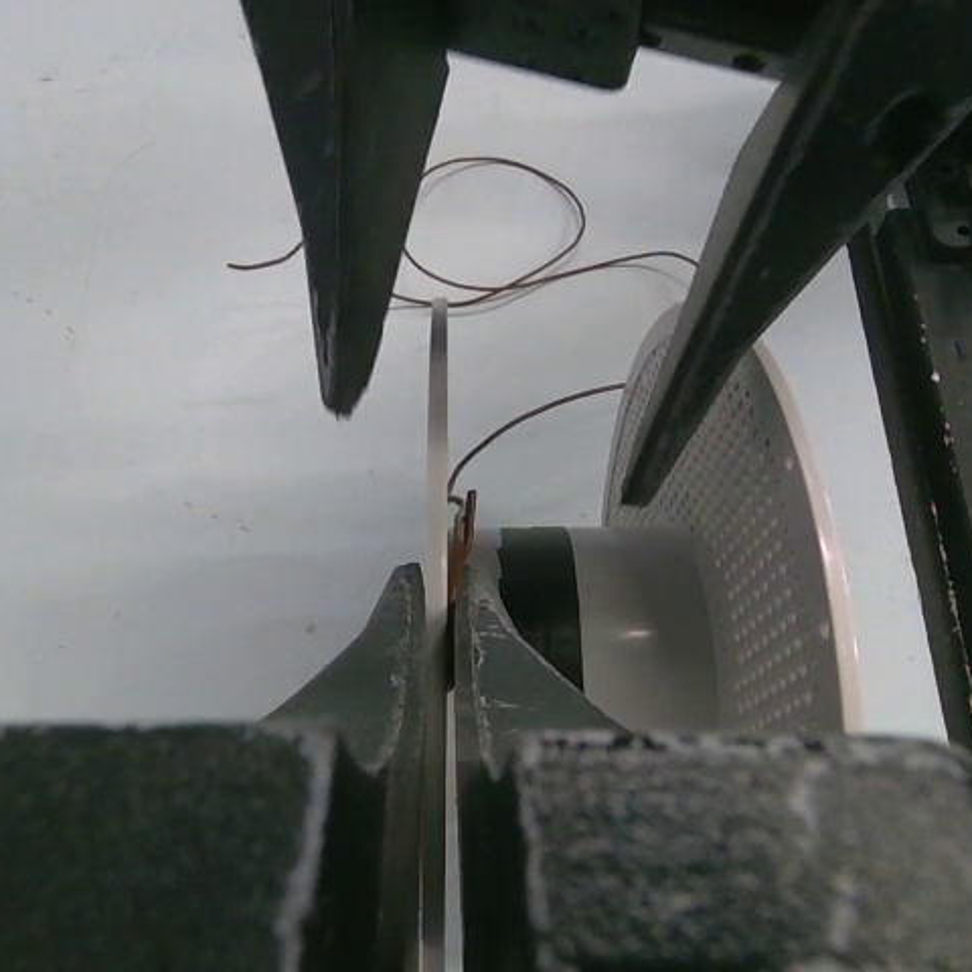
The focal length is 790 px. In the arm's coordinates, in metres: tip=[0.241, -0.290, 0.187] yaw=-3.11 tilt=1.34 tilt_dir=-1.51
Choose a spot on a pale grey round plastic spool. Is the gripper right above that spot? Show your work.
Pale grey round plastic spool: at (738, 517)
Where the gripper would land: (495, 727)
Error right in the image ≈ 0.061 m
Error up in the image ≈ 0.016 m
Image right, in the arm's axes = (cos(yaw), sin(yaw)) = (cos(-3.11), sin(-3.11)) = (-1.000, -0.032)
Image up, in the arm's axes = (-sin(yaw), cos(yaw)) = (0.032, -1.000)
Move = error right × image right + error up × image up = 0.061 × (-1.000, -0.032) + 0.016 × (0.032, -1.000) = (-0.060, -0.018) m
Goal = tip + move = (0.241, -0.290) + (-0.060, -0.018) = (0.181, -0.308) m
Length of the move = √((-0.060)² + (-0.018)²) = 0.063 m
Lined up (within 0.02 m)? 0.063 ≥ 0.02, so no
